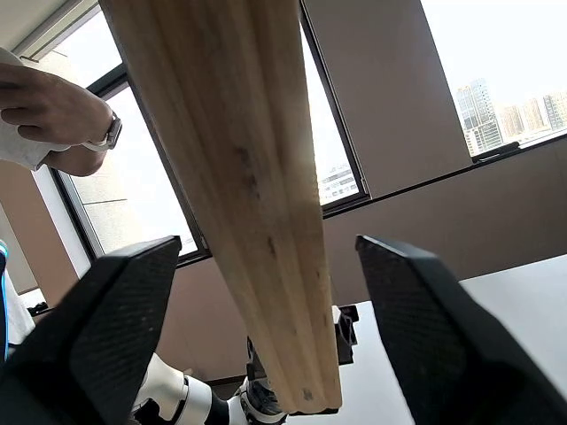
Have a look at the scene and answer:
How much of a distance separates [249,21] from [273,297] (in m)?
0.09

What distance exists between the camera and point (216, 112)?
7.9 cm

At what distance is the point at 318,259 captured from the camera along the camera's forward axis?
0.11 meters

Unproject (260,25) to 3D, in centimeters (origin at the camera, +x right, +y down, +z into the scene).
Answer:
(-0.4, -5.2, 7.0)

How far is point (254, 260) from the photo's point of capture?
4.00 inches

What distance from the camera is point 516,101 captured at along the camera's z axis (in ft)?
4.28

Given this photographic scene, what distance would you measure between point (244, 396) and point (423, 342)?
1.252 feet

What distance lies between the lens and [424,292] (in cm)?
6.3

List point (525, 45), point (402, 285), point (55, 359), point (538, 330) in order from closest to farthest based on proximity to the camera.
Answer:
point (55, 359) < point (402, 285) < point (538, 330) < point (525, 45)

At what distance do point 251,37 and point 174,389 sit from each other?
1.214 feet

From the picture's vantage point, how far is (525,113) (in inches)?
51.31

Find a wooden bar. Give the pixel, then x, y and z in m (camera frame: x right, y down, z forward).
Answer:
[240, 176], at (-0.011, -0.016, 0.086)

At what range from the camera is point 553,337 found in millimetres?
473

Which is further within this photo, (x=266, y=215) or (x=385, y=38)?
(x=385, y=38)

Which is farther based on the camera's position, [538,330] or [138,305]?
[538,330]

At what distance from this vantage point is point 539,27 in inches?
48.40

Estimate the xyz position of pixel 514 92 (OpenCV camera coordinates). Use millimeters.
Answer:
(1170, -662, 1302)

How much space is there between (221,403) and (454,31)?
181.2 centimetres
